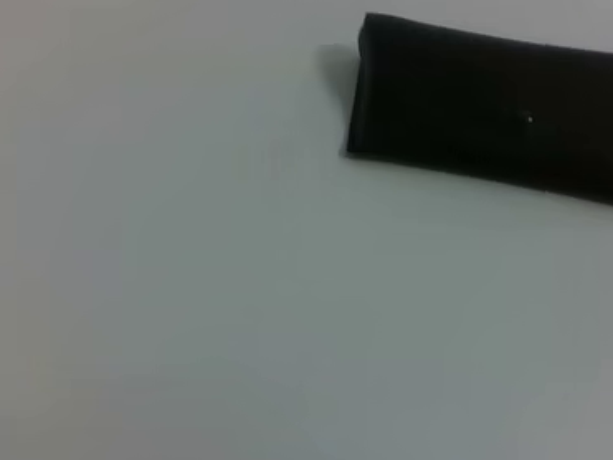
The whole case seen at x=531, y=134 appears at a camera distance of 47 centimeters.
The point at x=5, y=237 sits 48 centimeters from the camera.
In camera coordinates, the point at x=88, y=149 has a depth of 50 centimeters.
The point at x=542, y=100 sits 47 centimeters from the camera.
